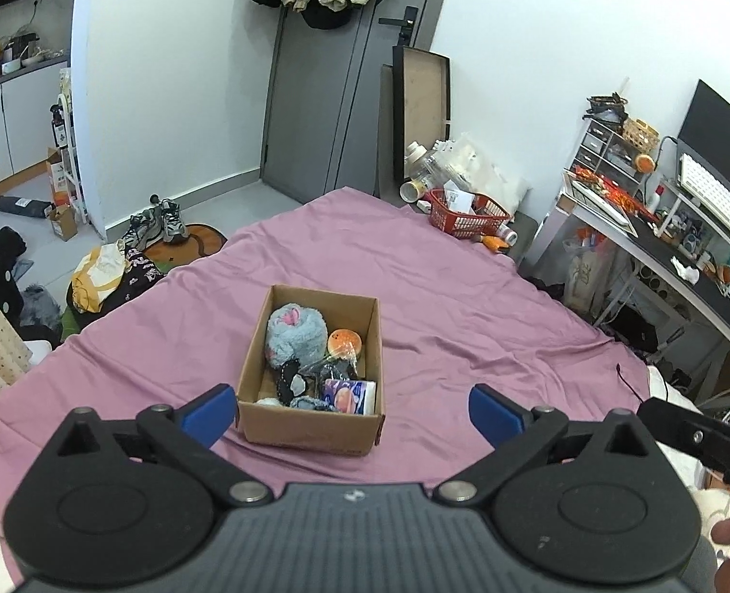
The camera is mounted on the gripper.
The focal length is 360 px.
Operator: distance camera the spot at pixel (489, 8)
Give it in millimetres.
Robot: 856
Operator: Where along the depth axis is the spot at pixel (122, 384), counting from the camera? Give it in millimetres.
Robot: 404
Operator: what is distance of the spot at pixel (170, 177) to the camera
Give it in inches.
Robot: 53.9
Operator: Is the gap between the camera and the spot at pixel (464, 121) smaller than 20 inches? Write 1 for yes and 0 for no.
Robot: 0
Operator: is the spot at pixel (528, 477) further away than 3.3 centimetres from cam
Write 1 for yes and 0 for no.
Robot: 1
